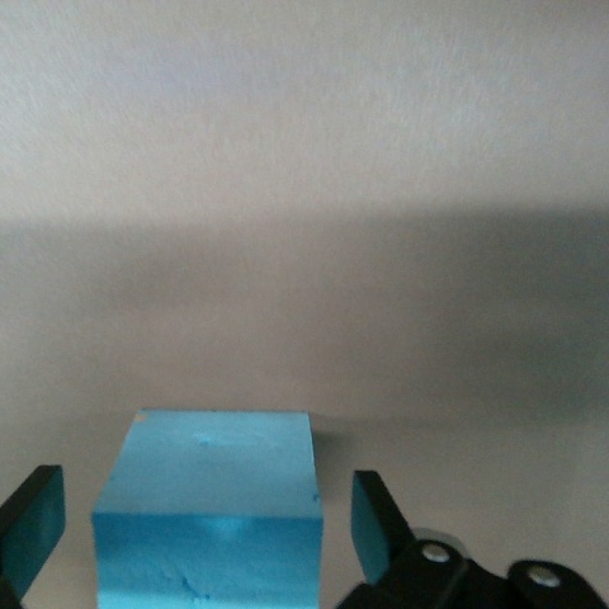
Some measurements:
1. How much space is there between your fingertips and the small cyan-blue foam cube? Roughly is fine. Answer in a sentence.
The gap is 4 centimeters.
